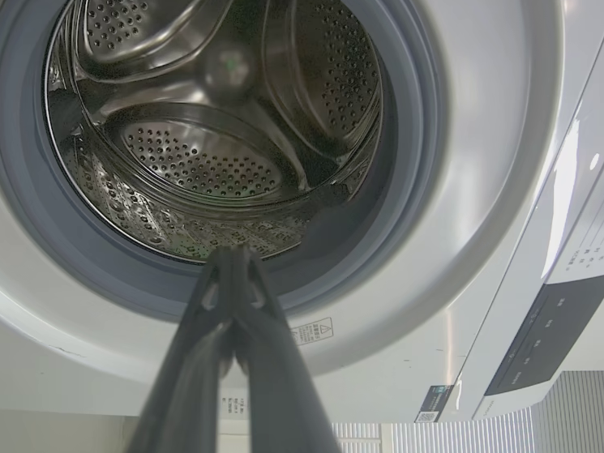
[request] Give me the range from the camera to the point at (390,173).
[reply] 12.8in.
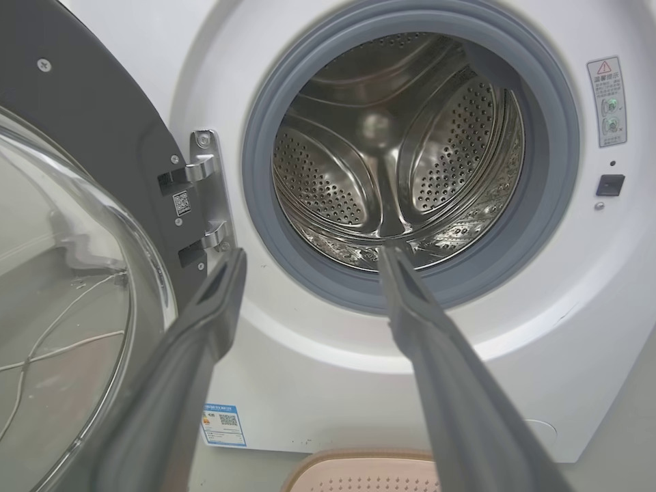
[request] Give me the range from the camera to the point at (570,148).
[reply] 12.9in.
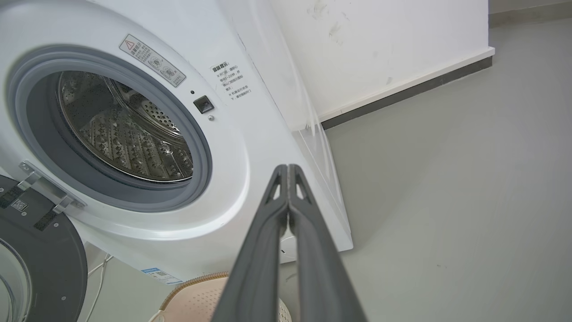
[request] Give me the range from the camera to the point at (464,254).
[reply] 17.5in.
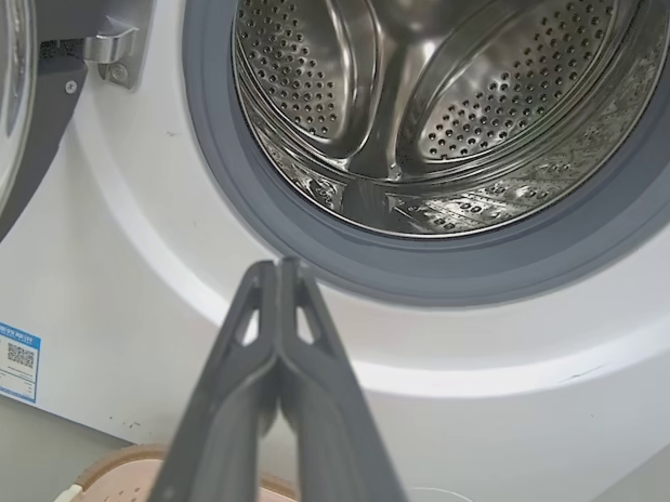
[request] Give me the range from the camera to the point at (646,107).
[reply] 15.0in.
